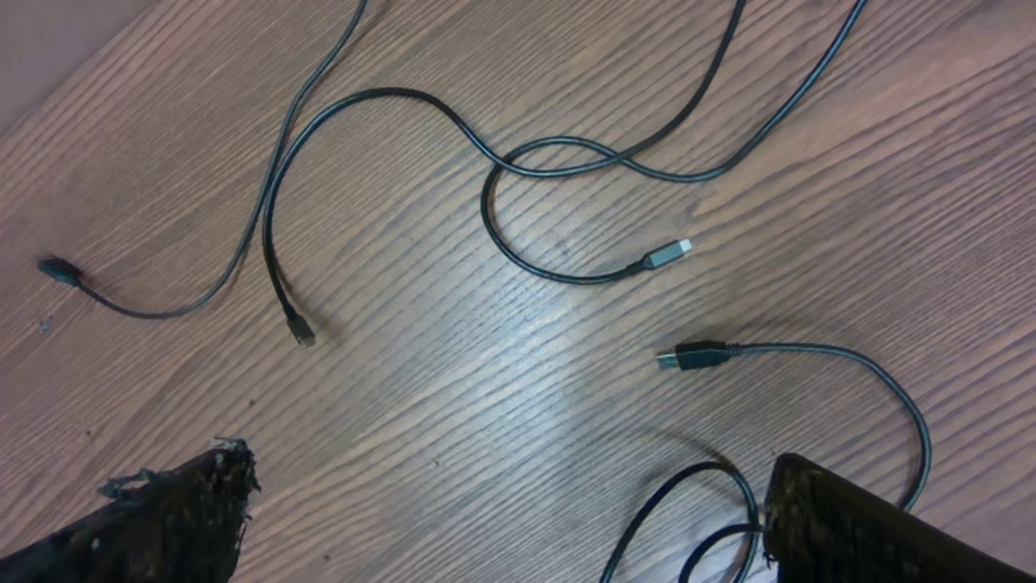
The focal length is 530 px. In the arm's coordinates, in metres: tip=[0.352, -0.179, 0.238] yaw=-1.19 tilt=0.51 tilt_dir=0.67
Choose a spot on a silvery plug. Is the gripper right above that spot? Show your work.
Silvery plug: pixel (664, 256)
Going straight down, the gripper lands at: (575, 365)
Error right in the image ≈ 0.054 m
Error up in the image ≈ 0.068 m
Image right, in the arm's axes = (cos(yaw), sin(yaw)) = (cos(-1.19), sin(-1.19)) = (0.372, -0.928)
Image up, in the arm's axes = (-sin(yaw), cos(yaw)) = (0.928, 0.372)
Move = error right × image right + error up × image up = 0.054 × (0.372, -0.928) + 0.068 × (0.928, 0.372) = (0.083, -0.025) m
Goal = tip + move = (0.352, -0.179) + (0.083, -0.025) = (0.435, -0.204) m
Distance to move = √(0.083² + (-0.025)²) = 0.087 m
Lined up (within 0.02 m)? 0.087 ≥ 0.02, so no
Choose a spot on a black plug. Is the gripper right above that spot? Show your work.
Black plug: pixel (696, 357)
Going straight down, the gripper lands at: (575, 365)
Error right in the image ≈ 0.072 m
Error up in the image ≈ 0.008 m
Image right, in the arm's axes = (cos(yaw), sin(yaw)) = (cos(-1.19), sin(-1.19)) = (0.372, -0.928)
Image up, in the arm's axes = (-sin(yaw), cos(yaw)) = (0.928, 0.372)
Move = error right × image right + error up × image up = 0.072 × (0.372, -0.928) + 0.008 × (0.928, 0.372) = (0.034, -0.064) m
Goal = tip + move = (0.352, -0.179) + (0.034, -0.064) = (0.386, -0.243) m
Distance to move = √(0.034² + (-0.064)²) = 0.072 m
Lined up (within 0.02 m)? 0.072 ≥ 0.02, so no
